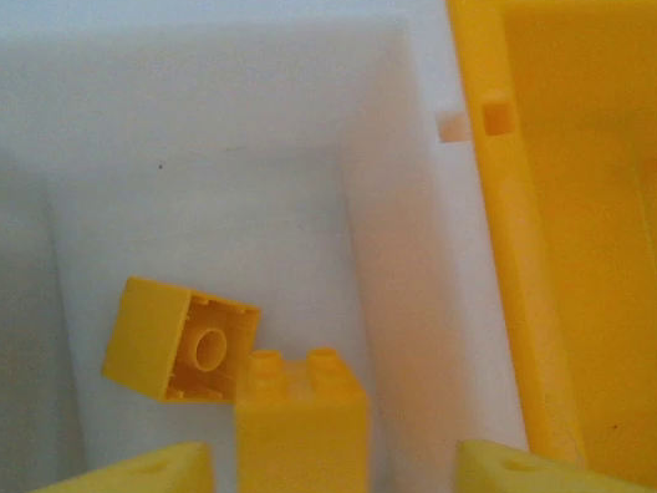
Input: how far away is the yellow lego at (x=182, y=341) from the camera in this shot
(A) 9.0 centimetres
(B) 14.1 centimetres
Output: (B) 14.1 centimetres
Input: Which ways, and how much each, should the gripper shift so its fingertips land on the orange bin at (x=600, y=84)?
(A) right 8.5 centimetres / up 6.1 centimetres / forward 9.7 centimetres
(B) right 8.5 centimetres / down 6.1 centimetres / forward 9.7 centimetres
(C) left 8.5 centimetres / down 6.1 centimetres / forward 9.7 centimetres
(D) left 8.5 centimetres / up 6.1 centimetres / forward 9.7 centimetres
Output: (A) right 8.5 centimetres / up 6.1 centimetres / forward 9.7 centimetres
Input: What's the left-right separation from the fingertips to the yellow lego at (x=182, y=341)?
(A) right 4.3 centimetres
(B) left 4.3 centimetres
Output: (B) left 4.3 centimetres
